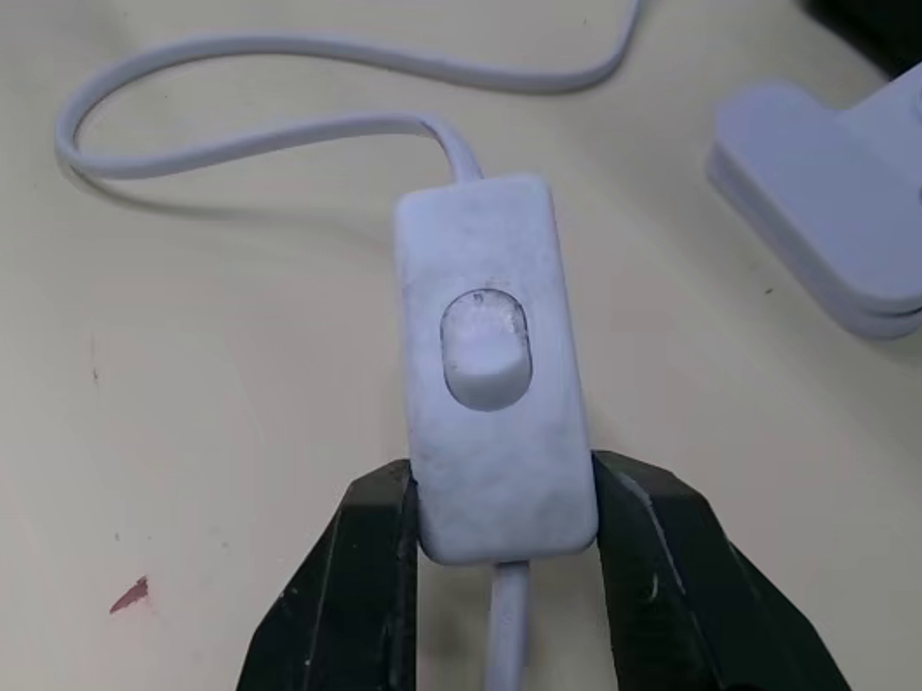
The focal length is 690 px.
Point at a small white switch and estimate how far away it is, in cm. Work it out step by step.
Location: (491, 390)
Edge pixels: (478, 289), (492, 410)
Span in the image = sqrt((492 - 478)^2 + (410 - 289)^2) = 122 px
Real span ≈ 1.7 cm
Depth = focal length * real span / span in the image = 690 * 1.7 / 122 = 9.6 cm
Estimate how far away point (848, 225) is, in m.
0.144
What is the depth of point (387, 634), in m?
0.066
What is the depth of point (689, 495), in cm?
7.7
